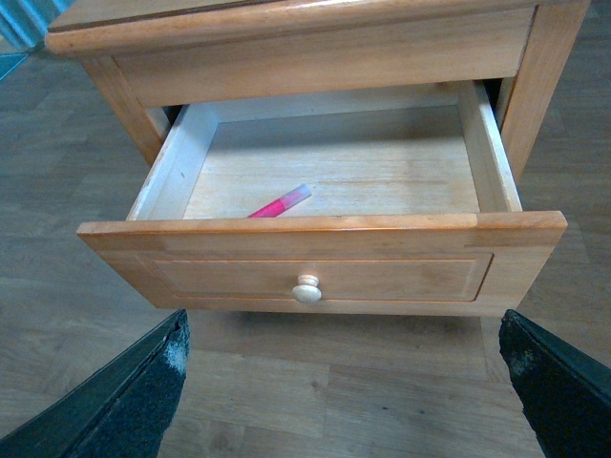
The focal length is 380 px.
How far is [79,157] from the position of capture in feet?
3.533

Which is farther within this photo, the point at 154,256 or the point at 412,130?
the point at 412,130

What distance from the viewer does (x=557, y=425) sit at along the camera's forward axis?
80 mm

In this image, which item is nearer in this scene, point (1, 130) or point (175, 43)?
point (175, 43)

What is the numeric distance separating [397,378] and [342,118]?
0.395 metres

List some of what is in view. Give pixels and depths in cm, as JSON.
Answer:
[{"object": "pink marker", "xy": [279, 203], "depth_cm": 42.5}, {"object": "open top drawer", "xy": [326, 268], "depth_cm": 31.2}]

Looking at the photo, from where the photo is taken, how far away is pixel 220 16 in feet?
1.020

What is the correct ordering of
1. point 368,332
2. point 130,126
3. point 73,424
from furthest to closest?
1. point 368,332
2. point 130,126
3. point 73,424

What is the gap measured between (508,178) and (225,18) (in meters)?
0.270

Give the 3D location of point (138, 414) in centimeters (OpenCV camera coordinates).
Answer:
(-3.3, 3.6, 7.5)

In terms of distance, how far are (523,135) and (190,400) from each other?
601mm

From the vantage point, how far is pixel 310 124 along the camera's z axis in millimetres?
512

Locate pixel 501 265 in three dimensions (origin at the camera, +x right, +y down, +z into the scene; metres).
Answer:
(0.147, 0.024, 0.285)

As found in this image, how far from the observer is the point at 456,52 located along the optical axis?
1.055 feet

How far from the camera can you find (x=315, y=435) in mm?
555

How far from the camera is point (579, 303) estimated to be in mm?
603

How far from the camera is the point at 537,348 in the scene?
8.4 centimetres

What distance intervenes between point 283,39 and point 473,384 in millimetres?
529
